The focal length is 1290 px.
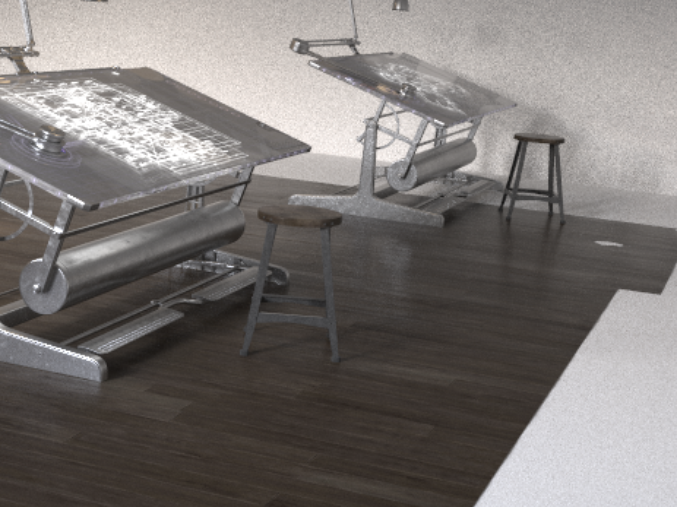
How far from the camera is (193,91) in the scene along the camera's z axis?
604 cm

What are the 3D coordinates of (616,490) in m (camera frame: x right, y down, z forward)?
(0.78, 0.67, 3.77)

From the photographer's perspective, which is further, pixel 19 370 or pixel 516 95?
pixel 516 95

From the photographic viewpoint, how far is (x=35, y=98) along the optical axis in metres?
4.89

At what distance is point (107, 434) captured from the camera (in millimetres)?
3814

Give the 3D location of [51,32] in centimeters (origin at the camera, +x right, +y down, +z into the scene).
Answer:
(-254, -196, 1129)

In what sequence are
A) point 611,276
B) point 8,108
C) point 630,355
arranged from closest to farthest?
point 8,108 < point 630,355 < point 611,276

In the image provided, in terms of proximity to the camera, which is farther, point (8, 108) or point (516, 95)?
point (516, 95)

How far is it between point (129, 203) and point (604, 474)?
4.35 meters

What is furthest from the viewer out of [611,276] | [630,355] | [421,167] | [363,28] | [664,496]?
[363,28]

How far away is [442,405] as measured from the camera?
4375 millimetres

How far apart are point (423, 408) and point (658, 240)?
3934mm

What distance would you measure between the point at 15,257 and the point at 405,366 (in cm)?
215

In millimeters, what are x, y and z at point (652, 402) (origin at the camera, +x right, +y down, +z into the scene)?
(1093, 519, 4634)

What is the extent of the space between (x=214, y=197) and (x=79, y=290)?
3.65 metres

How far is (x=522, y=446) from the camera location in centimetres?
406

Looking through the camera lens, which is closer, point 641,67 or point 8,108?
point 8,108

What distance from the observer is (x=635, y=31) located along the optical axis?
9716 mm

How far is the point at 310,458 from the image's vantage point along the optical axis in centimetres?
378

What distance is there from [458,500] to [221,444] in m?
0.72

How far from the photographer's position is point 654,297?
631 centimetres

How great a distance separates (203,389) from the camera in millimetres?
4316

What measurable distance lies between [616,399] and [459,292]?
152 centimetres
